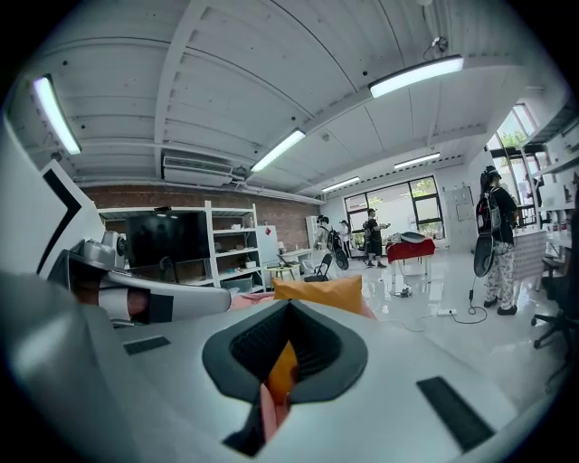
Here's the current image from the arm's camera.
If I'm looking through this camera, how far away is the spot at pixel <311, 155>?
2.73 m
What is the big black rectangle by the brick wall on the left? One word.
Television
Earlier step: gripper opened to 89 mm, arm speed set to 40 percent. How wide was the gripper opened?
The gripper was opened to 89 mm.
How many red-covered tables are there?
Just one.
I want to know how far the spot at pixel <355, 152> is from the spot at pixel <343, 142>.
0.56 m
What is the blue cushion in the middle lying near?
The cushion in the middle is orange, not blue, and it lies just beyond the gripper.
